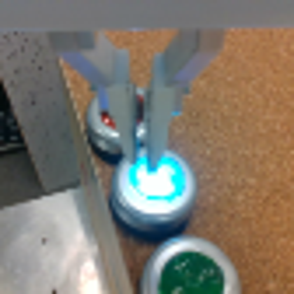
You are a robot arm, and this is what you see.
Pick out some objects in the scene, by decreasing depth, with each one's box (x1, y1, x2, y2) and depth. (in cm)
1. gray metal frame: [0, 32, 133, 294]; 119.0 cm
2. glowing blue button: [130, 158, 186, 203]; 27.7 cm
3. green round button: [158, 252, 224, 294]; 24.1 cm

